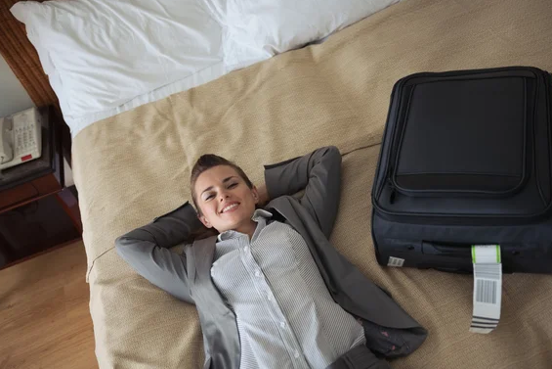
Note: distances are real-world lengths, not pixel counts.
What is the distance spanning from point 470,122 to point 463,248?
0.33 metres

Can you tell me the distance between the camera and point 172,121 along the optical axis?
1.84 meters

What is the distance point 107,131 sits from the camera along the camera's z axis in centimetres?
185

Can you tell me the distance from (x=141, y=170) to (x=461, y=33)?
4.28ft

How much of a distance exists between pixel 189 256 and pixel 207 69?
1.03 m

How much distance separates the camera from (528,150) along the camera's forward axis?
1148 millimetres

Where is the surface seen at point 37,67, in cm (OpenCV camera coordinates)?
(-110, -54, 220)

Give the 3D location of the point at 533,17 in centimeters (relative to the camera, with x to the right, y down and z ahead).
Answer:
(95, -62, 180)

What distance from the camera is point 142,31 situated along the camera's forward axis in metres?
2.02

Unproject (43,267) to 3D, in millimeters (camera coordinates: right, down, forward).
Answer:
(-1116, 399, 2296)

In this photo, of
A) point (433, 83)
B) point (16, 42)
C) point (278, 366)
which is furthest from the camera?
point (16, 42)

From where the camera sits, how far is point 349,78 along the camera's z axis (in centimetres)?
184

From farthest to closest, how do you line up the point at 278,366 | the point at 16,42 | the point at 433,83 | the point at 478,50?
the point at 16,42 → the point at 478,50 → the point at 433,83 → the point at 278,366

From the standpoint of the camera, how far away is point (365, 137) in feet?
5.22

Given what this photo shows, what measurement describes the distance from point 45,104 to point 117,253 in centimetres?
122

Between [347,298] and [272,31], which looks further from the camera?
[272,31]

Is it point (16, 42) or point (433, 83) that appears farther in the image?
point (16, 42)

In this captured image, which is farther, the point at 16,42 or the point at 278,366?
the point at 16,42

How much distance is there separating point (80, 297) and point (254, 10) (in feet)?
4.80

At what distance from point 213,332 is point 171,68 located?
121 centimetres

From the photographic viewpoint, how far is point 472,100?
50.9 inches

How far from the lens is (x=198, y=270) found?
1.26 meters

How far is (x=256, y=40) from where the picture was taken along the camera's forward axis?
2.02 m
